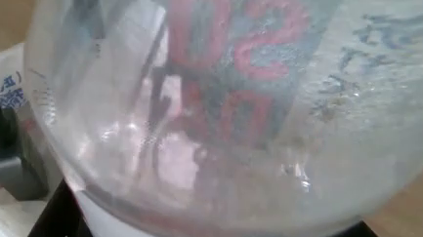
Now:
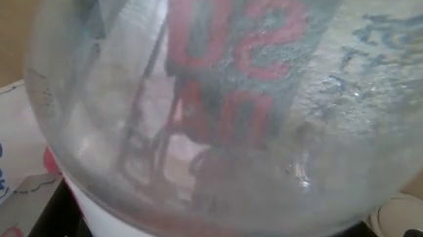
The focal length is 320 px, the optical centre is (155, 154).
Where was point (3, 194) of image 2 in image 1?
[22, 101]
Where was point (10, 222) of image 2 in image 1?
[27, 115]
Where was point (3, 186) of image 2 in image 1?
[22, 96]
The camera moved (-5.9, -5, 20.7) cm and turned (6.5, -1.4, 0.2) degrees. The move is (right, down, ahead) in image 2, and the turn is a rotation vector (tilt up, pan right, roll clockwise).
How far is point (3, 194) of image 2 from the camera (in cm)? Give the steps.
Same point in image 1: (22, 101)
Lens distortion: small
Without the rotation = (22, 101) rotated by (-6.5, 1.4, -0.2) degrees = (32, 139)
Disparity in y = 139 − 194 = -55 px
Pixels from centre = 139 − 154 = -15 px
Depth = (focal length × move down − pixels from centre × move ahead) / disparity = (320 × (-5) − (-15) × 20.7) / (-55) = (-1600 − (-310.5)) / (-55) = -1289.5 / (-55) = 23.4 cm
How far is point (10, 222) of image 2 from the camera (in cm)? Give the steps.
Same point in image 1: (27, 115)
Lens distortion: small
Without the rotation = (27, 115) rotated by (-6.5, 1.4, -0.2) degrees = (37, 152)
Disparity in y = 152 − 222 = -70 px
Pixels from centre = 152 − 154 = -2 px
Depth = (focal length × move down − pixels from centre × move ahead) / disparity = (320 × (-5) − (-2) × 20.7) / (-70) = (-1600 − (-41.4)) / (-70) = -1558.6 / (-70) = 22.3 cm
